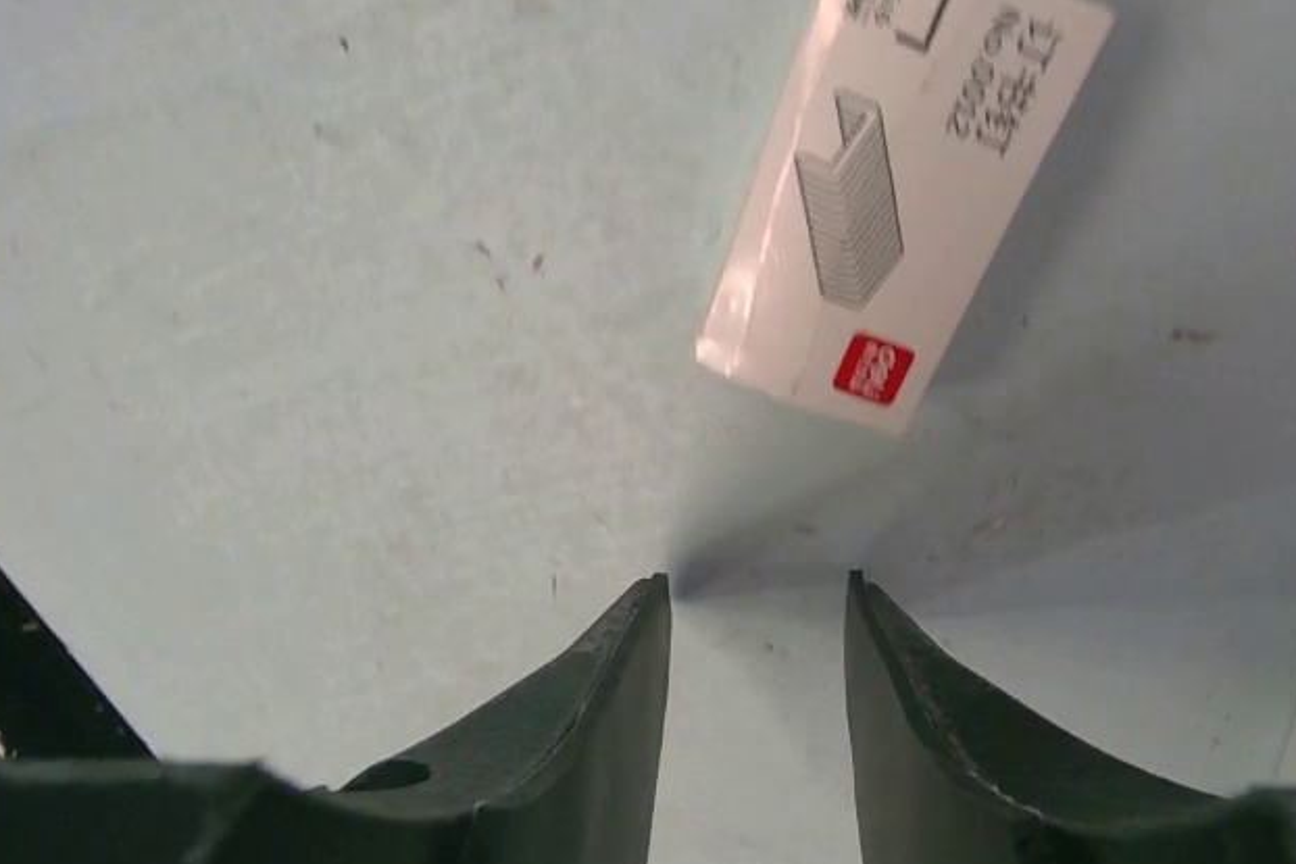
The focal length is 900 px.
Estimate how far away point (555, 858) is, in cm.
7.0
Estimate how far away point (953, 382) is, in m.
0.131
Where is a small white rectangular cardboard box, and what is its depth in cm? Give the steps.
Position in the image: (905, 194)
Endpoints: (772, 131), (1006, 229)
Size in the image = √((1006 − 772)² + (229 − 131)²) = 254 px
True size ≈ 2.9 cm
Distance from the camera = focal length × true size / size in the image = 900 × 2.9 / 254 = 10.3 cm
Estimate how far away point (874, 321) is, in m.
0.111
